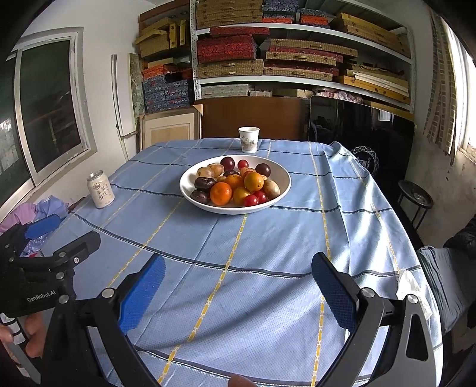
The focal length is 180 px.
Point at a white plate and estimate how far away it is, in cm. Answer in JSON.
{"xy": [280, 175], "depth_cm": 44.7}
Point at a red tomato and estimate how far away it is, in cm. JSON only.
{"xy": [250, 200], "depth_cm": 33.7}
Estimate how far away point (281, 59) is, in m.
1.027
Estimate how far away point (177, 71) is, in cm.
143.0
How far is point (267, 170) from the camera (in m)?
0.449
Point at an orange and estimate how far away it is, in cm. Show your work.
Pixel: (220, 192)
Edges: (209, 193), (231, 193)
Apparent size = 231 − 209 = 22 px
Actual size ≈ 4.4 cm
Distance from the camera = focal length × actual size ÷ apparent size = 180 × 4.4 ÷ 22 = 36.0 cm
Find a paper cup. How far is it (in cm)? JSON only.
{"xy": [248, 133], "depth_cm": 59.0}
